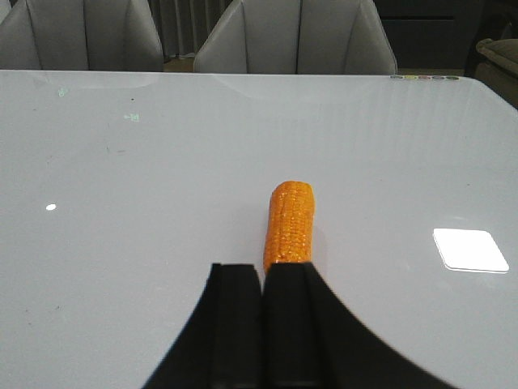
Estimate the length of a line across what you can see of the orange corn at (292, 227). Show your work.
Real size ~ 3.9 cm
Edge pixels: (268, 226), (312, 229)
Size in pixels = sqrt((312 - 268)**2 + (229 - 226)**2) = 44 px
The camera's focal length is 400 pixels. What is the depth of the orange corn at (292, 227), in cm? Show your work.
Distance = focal length * real size / size in pixels = 400 * 3.9 / 44 = 35.5 cm
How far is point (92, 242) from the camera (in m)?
0.388
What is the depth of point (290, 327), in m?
0.087
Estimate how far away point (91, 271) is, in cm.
35.4
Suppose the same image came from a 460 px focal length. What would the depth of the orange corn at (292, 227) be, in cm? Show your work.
Distance = focal length * real size / size in pixels = 460 * 3.9 / 44 = 40.8 cm
